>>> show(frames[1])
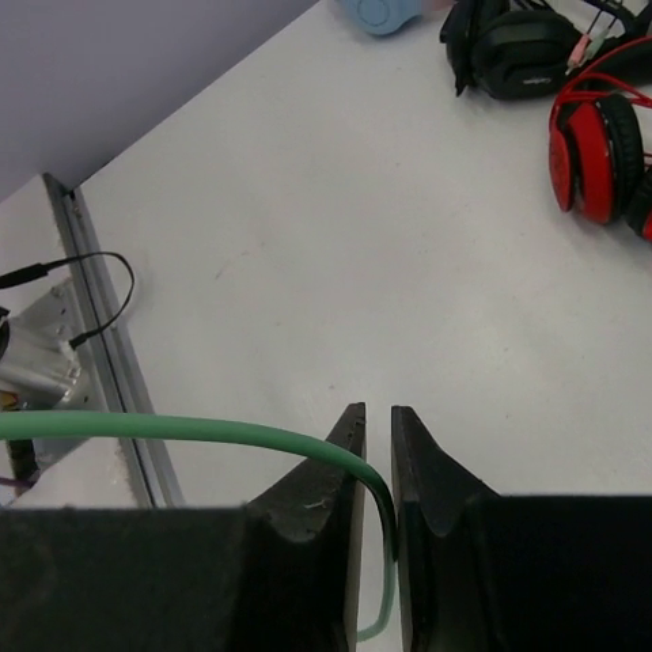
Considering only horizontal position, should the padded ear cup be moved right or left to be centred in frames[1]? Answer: left
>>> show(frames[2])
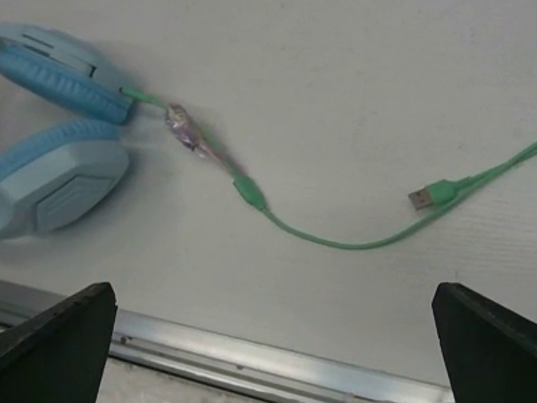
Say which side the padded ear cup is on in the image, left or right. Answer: left
